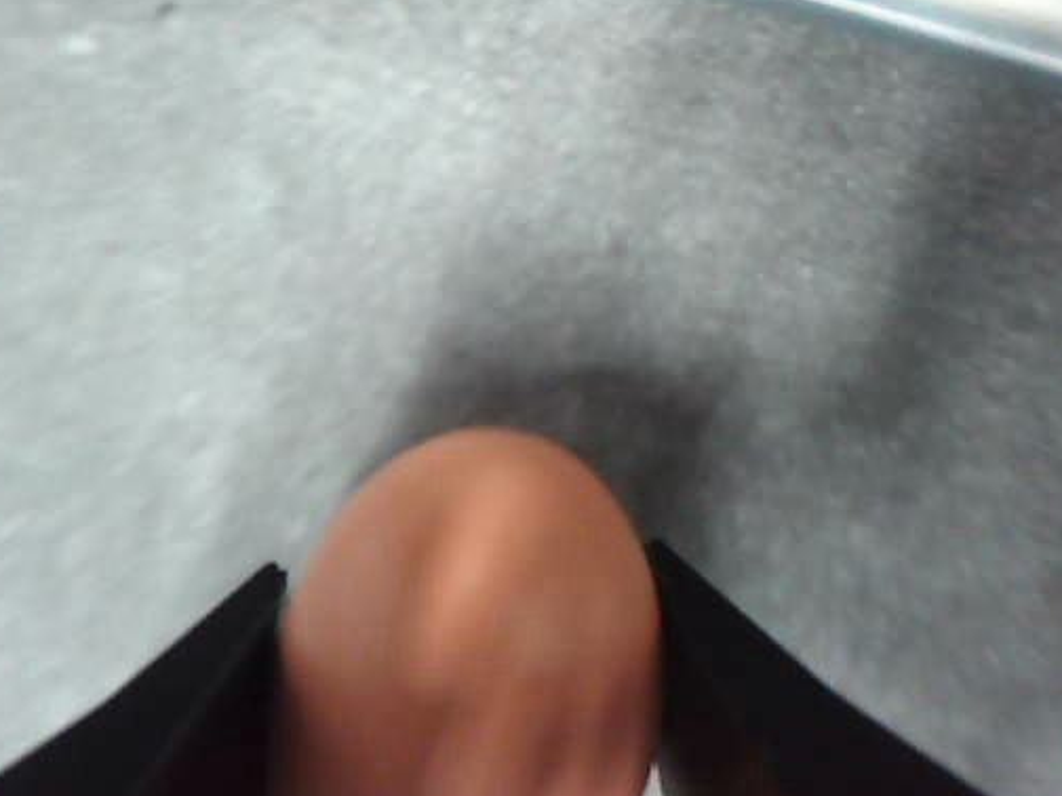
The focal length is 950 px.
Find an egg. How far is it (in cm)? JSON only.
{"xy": [468, 630], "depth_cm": 8.6}
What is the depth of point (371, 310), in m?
0.136
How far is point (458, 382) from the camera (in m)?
0.134
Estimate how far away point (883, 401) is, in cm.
12.4
